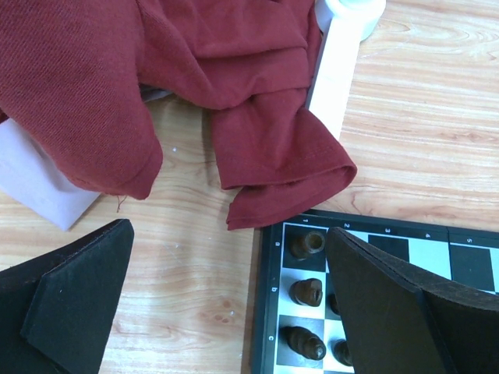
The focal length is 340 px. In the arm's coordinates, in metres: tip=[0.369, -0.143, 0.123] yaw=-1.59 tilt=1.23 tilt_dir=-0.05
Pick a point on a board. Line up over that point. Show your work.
Board: pixel (495, 261)
Spot straight below the gripper: (217, 265)
Offset right in the image ≈ 0.209 m
Offset up in the image ≈ 0.006 m
Image right, in the arm's axes = (cos(yaw), sin(yaw)) = (cos(-1.59), sin(-1.59)) = (-0.019, -1.000)
Image up, in the arm's axes = (-sin(yaw), cos(yaw)) = (1.000, -0.019)
Move = offset right × image right + offset up × image up = 0.209 × (-0.019, -1.000) + 0.006 × (1.000, -0.019) = (0.002, -0.209) m
New position = tip + move = (0.369, -0.143) + (0.002, -0.209) = (0.371, -0.352) m
Distance to move = √(0.002² + (-0.209)²) = 0.209 m
Lined up before moving (within 0.02 m)? 0.209 ≥ 0.02, so no
